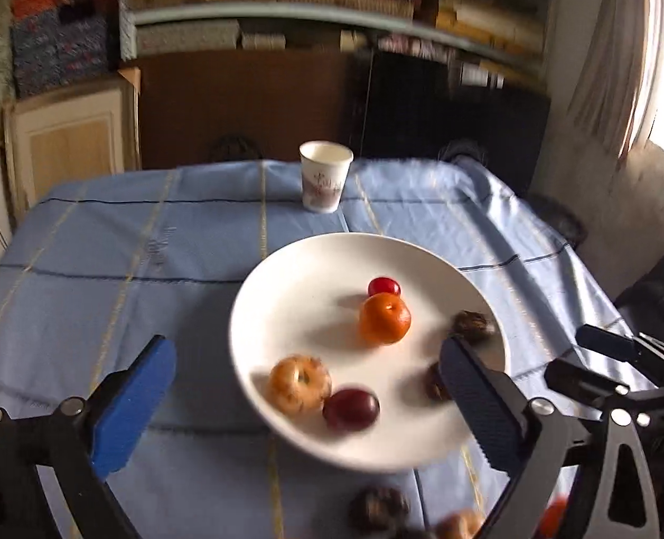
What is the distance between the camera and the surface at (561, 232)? about 1122 millimetres
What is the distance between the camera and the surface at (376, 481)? about 206 millimetres
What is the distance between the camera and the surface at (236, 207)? about 435 millimetres
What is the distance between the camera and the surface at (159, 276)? about 320 millimetres
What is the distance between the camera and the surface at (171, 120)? about 1001 millimetres
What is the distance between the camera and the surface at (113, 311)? about 274 millimetres
